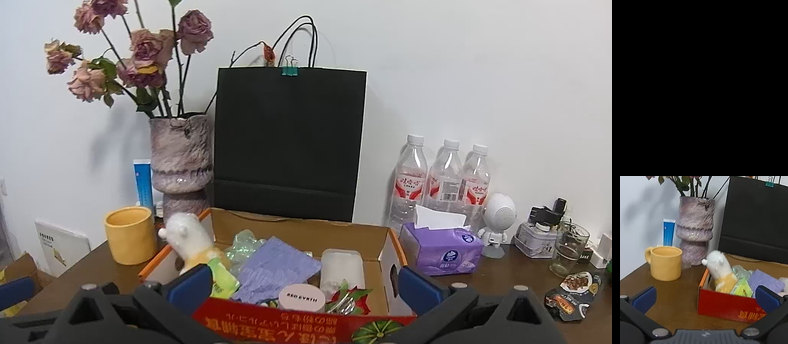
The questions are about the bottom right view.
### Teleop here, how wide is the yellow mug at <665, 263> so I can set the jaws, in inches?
3.7 inches wide.

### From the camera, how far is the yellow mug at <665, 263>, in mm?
The depth is 417 millimeters.

